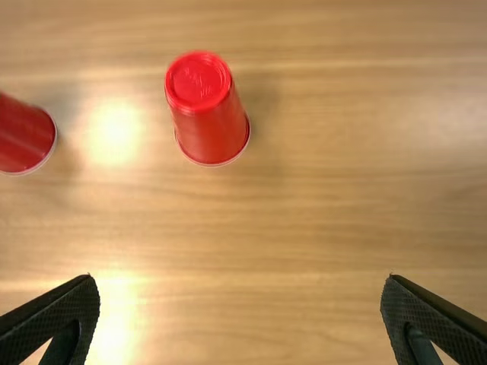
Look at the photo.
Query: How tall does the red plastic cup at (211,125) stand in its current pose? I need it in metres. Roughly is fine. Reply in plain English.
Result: It's 0.12 metres tall.
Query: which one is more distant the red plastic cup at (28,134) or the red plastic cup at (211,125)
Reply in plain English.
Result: The red plastic cup at (28,134) is the more distant one.
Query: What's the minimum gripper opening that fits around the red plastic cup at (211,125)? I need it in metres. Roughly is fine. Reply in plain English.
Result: roughly 0.07 metres
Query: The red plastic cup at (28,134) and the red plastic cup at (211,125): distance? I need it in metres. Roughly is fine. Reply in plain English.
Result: About 0.23 metres, straight-line.
